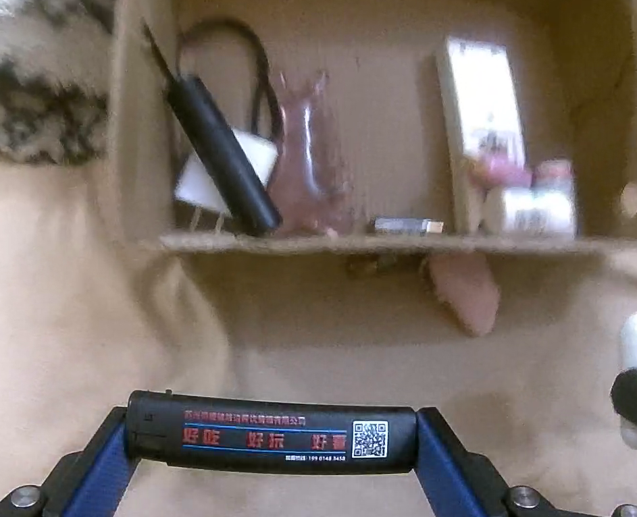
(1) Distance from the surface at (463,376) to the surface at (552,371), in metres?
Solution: Approximately 0.063 metres.
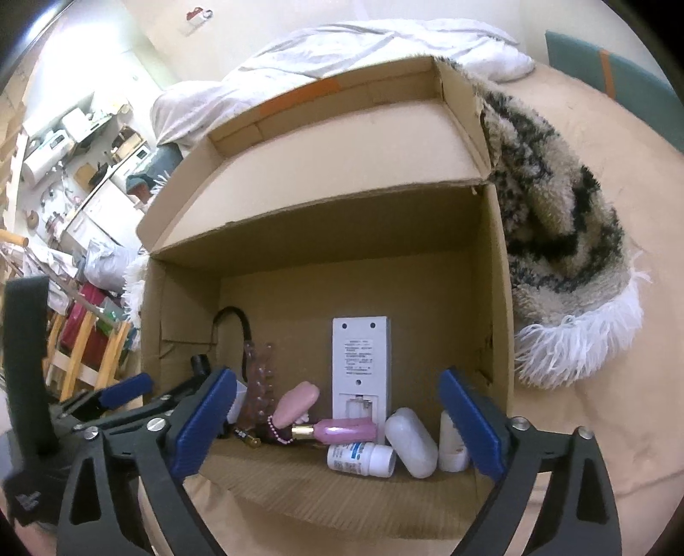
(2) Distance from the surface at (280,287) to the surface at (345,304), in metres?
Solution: Approximately 0.072 metres.
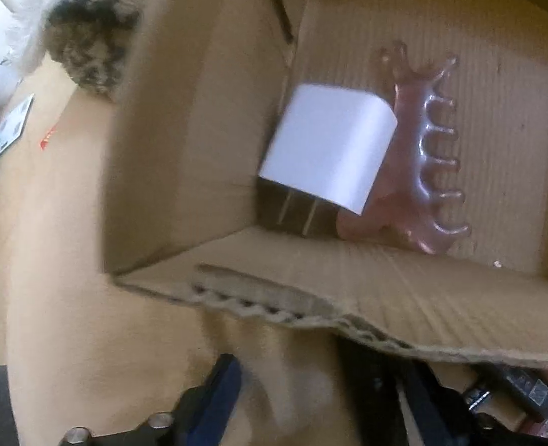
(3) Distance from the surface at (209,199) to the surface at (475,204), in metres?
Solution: Approximately 0.115 metres.
